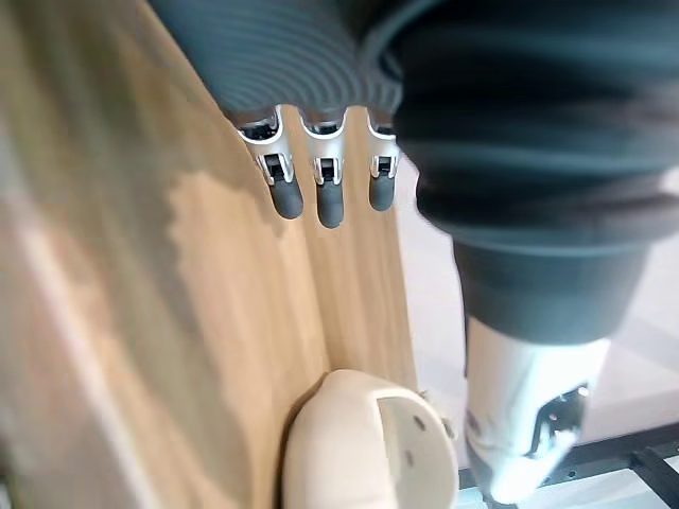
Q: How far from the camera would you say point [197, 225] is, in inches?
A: 3.5 in
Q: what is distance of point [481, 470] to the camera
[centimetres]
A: 9.2 cm
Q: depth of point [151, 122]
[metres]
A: 0.067 m
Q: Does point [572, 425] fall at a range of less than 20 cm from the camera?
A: yep
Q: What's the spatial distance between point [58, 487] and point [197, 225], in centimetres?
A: 6.4 cm
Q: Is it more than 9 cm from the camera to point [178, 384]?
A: nope
